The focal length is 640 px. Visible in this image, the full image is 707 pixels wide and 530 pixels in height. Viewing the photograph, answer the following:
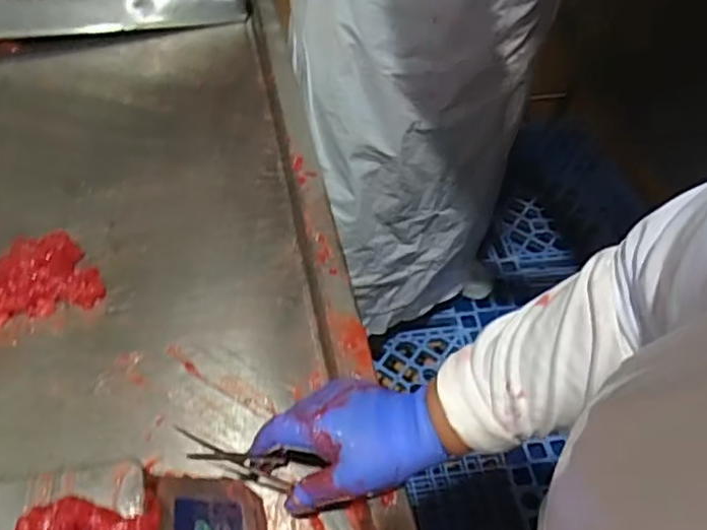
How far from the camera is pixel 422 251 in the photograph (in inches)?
44.03

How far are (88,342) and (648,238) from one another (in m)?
0.53

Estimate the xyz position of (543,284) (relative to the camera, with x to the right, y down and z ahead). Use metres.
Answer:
(0.426, 0.045, 1.453)

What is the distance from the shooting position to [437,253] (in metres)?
1.14

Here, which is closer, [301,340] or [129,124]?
[301,340]

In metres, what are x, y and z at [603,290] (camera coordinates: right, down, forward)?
(0.167, 0.017, 0.435)

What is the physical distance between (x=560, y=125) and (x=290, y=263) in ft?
3.77

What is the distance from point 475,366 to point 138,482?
0.26 metres

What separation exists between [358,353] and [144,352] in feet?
0.72

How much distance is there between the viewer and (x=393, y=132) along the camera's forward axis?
0.88m

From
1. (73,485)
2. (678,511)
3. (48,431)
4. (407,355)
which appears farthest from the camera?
(407,355)

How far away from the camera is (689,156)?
1.18 m

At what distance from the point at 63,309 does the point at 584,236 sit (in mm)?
1238

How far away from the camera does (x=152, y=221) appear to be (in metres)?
0.73

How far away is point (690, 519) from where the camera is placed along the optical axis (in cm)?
22.0

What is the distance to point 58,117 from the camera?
0.84 m

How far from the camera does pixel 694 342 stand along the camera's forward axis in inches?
10.61

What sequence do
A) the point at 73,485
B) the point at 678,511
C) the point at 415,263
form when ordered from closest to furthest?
the point at 678,511 < the point at 73,485 < the point at 415,263

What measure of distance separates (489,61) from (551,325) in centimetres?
49.0

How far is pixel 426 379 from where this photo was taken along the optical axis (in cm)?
134.2

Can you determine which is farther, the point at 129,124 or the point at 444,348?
the point at 444,348

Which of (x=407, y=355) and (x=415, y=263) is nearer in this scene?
(x=415, y=263)

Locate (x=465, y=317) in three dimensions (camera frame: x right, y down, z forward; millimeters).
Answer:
(241, 113, 1392)
